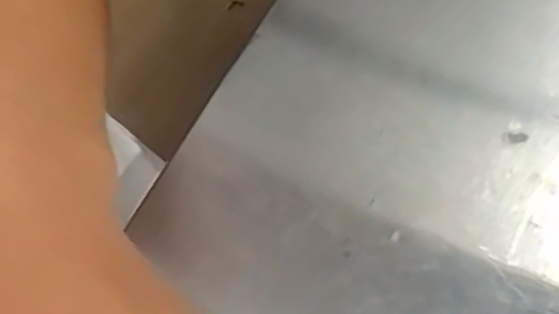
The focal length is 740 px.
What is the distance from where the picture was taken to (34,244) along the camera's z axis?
0.716 feet

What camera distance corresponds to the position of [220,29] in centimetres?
139.8

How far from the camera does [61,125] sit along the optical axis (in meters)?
0.250

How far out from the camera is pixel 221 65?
1417 mm

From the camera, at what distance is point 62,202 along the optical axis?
0.228m
